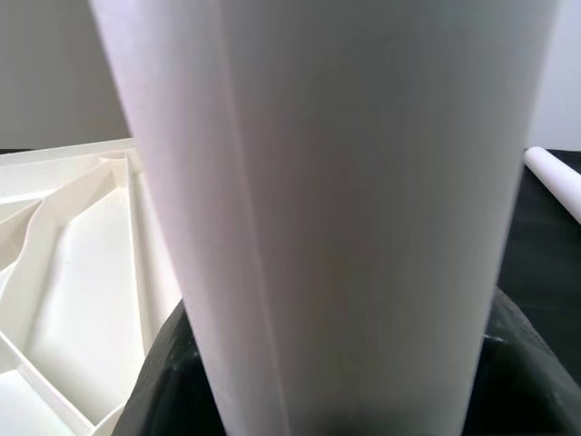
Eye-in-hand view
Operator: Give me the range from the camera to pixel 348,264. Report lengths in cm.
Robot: Roughly 5.1 centimetres.
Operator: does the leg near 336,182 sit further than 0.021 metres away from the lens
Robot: Yes.
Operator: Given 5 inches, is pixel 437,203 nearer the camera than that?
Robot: Yes.
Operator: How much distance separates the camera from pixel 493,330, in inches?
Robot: Roughly 2.5 inches.
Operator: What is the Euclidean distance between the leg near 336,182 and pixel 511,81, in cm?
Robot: Roughly 2.6 centimetres.
